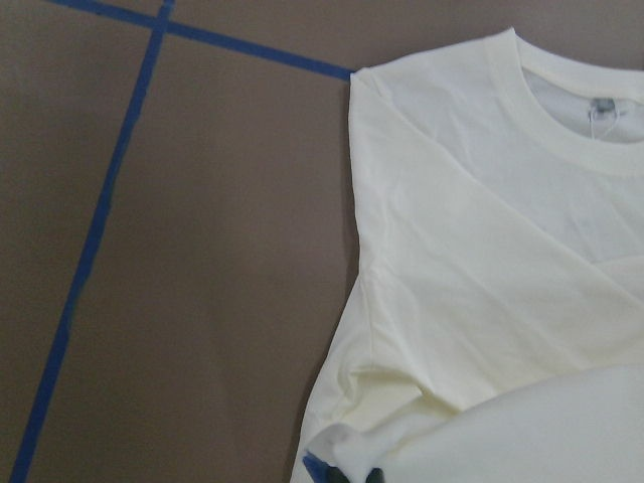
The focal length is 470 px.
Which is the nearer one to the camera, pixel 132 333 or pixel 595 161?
pixel 132 333

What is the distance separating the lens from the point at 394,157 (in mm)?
357

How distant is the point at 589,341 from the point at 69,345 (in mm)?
374

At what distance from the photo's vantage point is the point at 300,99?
0.363m

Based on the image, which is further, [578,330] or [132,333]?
[578,330]

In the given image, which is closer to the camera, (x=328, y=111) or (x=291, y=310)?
(x=291, y=310)

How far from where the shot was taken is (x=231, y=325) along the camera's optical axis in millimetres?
331

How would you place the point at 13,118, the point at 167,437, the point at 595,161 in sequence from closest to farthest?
the point at 167,437
the point at 13,118
the point at 595,161

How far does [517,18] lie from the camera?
0.392 metres

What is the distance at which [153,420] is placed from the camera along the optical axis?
1.037ft

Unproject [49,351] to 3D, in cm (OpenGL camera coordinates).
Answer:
(-18.5, -7.3, -31.7)

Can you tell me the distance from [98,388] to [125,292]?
6.7 centimetres

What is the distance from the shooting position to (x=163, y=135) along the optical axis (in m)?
0.349

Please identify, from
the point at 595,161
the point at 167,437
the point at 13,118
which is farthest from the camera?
the point at 595,161

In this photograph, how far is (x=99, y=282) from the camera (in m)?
0.327

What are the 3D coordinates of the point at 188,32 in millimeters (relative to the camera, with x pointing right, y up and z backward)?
(-104, 165, -364)

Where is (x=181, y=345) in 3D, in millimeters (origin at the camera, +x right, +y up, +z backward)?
(-98, -70, -326)

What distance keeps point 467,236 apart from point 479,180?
0.149ft

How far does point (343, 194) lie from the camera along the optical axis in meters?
0.354

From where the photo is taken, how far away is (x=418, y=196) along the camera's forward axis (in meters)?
0.353

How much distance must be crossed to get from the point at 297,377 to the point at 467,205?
18.0cm

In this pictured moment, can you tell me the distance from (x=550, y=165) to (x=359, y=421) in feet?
0.802

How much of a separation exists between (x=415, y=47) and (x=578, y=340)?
0.856 ft
